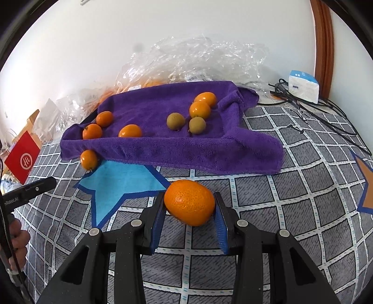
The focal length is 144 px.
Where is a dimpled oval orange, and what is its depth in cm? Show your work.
Position in the image: (189, 202)
Edges: (166, 189), (212, 214)
Span in the image = √((212 - 166)² + (214 - 189)²) = 52 px
True span ≈ 3.7 cm
Depth = focal length · true span / span in the image = 144 · 3.7 / 52 = 10.2 cm
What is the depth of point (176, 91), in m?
0.298
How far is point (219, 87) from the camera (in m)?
0.265
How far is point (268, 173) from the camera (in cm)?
13.8
